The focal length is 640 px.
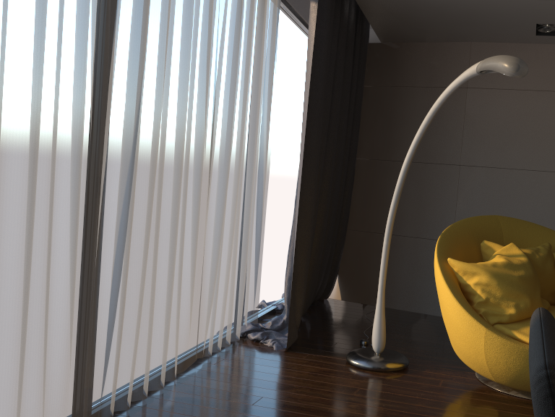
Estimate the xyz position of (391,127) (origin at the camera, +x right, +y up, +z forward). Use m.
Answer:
(1.07, 0.76, 5.93)

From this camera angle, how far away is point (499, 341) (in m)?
3.22

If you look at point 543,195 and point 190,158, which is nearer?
point 190,158

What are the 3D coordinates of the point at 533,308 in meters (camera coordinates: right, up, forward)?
(1.48, -0.58, 3.51)

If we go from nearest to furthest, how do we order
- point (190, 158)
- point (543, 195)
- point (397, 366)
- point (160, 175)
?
point (160, 175), point (190, 158), point (397, 366), point (543, 195)

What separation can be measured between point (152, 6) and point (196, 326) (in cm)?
176

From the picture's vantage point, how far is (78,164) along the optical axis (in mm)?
2473

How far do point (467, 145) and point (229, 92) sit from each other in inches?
103

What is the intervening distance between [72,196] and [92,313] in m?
0.55

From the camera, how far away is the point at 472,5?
4.49 metres

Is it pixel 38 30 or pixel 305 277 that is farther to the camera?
pixel 305 277

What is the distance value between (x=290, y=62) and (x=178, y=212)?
2429 millimetres

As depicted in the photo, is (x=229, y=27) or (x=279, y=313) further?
(x=279, y=313)

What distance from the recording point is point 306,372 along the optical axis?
3761mm

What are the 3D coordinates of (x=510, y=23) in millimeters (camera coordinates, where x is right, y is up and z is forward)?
(1822, 1456, 4817)

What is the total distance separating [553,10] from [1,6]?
3.68m

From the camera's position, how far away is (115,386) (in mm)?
2912

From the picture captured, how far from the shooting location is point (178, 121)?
10.7ft

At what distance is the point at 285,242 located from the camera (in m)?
5.66

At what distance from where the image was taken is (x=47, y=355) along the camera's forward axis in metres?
2.50

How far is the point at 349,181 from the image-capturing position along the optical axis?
19.0ft

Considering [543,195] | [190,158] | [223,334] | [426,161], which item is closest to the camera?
[190,158]

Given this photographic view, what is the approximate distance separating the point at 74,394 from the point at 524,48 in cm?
454
